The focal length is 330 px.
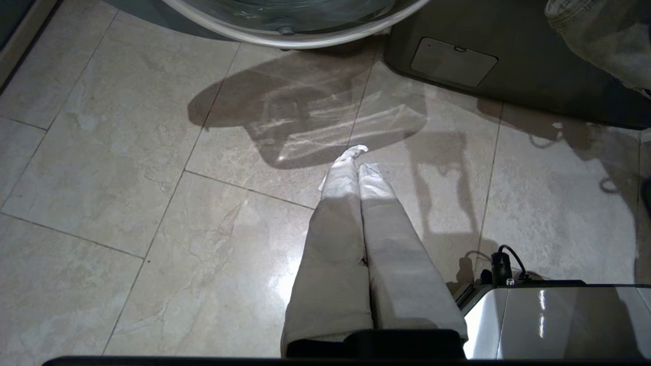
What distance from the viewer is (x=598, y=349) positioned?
42.7 cm

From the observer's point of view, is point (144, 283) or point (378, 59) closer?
point (144, 283)

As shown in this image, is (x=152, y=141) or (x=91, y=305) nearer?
(x=91, y=305)

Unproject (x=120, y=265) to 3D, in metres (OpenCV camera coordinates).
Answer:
(-0.425, 0.162, 0.678)

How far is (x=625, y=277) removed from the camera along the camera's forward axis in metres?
0.70

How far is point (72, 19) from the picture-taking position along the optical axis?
828mm

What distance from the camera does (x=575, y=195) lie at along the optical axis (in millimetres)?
746

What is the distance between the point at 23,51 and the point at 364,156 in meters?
0.86

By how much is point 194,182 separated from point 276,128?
0.22 m

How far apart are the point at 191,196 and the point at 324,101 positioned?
37.4 centimetres

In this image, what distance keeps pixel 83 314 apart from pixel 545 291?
0.82 metres

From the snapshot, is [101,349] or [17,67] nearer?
[101,349]

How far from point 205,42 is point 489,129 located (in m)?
0.73

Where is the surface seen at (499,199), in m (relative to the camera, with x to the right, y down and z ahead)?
(0.391, 0.028, 0.739)

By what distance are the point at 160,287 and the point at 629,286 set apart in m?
0.79

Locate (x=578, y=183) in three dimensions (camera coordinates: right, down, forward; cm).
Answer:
(58.1, -0.8, 75.4)

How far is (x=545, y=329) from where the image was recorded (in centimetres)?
42.9

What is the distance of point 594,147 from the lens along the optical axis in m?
0.78

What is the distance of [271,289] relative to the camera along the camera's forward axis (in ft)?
2.21

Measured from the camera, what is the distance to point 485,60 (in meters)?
0.68

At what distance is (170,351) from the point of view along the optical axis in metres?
0.64
